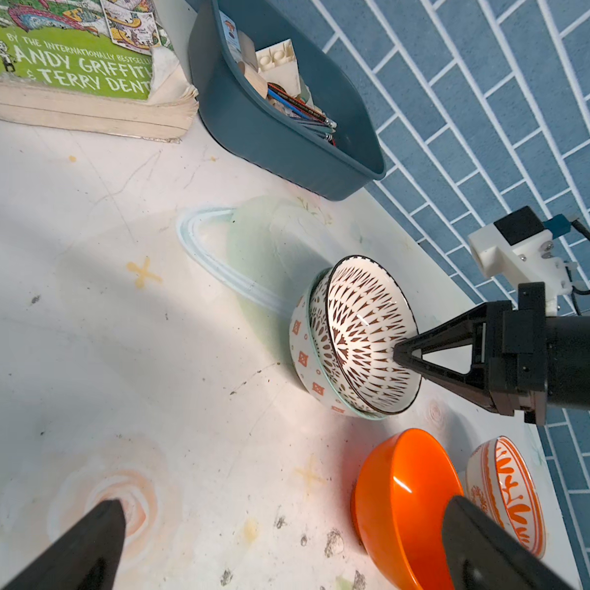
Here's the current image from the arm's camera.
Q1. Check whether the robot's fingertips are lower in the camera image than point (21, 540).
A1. no

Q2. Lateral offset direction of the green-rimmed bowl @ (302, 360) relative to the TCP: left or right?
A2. right

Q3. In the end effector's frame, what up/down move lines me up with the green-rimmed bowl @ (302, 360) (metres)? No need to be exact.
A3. down by 0.05

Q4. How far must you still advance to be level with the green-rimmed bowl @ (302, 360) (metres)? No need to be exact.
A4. 0.14

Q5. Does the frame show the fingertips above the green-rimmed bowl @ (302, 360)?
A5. no

